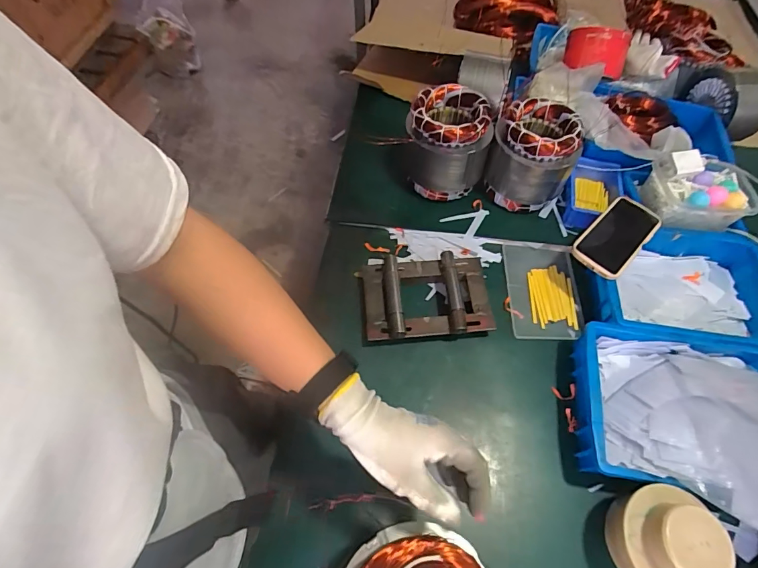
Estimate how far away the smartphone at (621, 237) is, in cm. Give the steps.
Edges: (643, 205), (588, 269)
True span across the line of sight ≈ 13.6 cm
Span in the image = √((643 - 588)² + (269 - 205)²) = 84 px
Focal length ≈ 410 px
Depth = focal length × true span / span in the image = 410 × 13.6 / 84 = 66.4 cm
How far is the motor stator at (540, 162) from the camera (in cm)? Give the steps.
Edges: (533, 97), (533, 212)
True span across the line of sight ≈ 21.1 cm
Span in the image = 212 - 97 = 115 px
Depth = focal length × true span / span in the image = 410 × 21.1 / 115 = 75.2 cm
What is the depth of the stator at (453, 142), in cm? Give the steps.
Edges: (447, 83), (447, 202)
True span across the line of sight ≈ 21.9 cm
Span in the image = 202 - 83 = 119 px
Depth = focal length × true span / span in the image = 410 × 21.9 / 119 = 75.5 cm
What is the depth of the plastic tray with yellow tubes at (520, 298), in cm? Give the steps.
Edges: (542, 245), (542, 340)
True span across the line of sight ≈ 16.3 cm
Span in the image = 340 - 245 = 95 px
Depth = focal length × true span / span in the image = 410 × 16.3 / 95 = 70.3 cm
